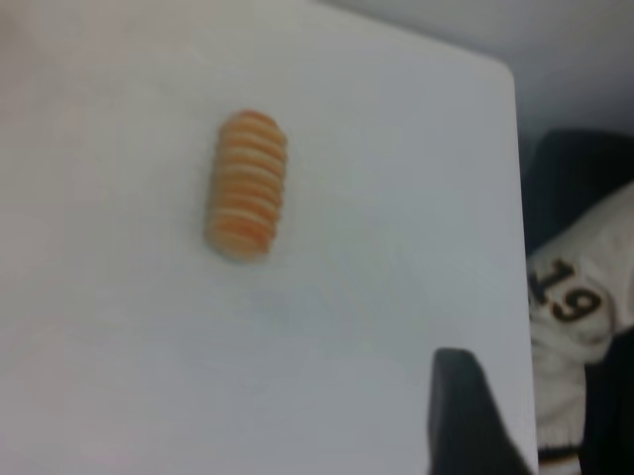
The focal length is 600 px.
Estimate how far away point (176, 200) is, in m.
0.520
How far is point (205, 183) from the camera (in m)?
0.536
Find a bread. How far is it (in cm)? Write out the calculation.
Position in the image: (246, 184)
Edge pixels: (210, 180), (283, 190)
Size in the image = √((283 − 210)² + (190 − 180)²) = 74 px
Physical size ≈ 6.3 cm
Depth = focal length × physical size / size in the image = 600 × 6.3 / 74 = 51.1 cm
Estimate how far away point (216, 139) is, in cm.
56.5
